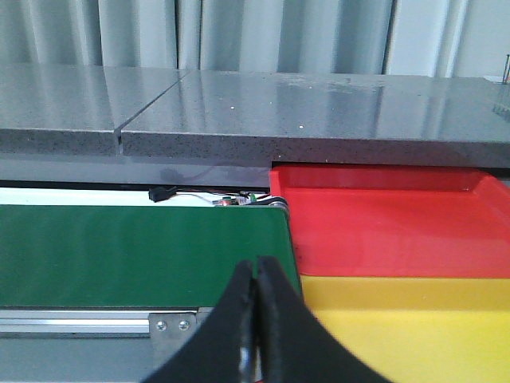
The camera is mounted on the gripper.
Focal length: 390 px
1. If you read the photo like a line of English text, does the smooth yellow tray at (x=431, y=330) come before or after the middle?
After
2. Does the right half of the photo contain more or less of the shallow red plastic tray at (x=365, y=221) than the left half?
More
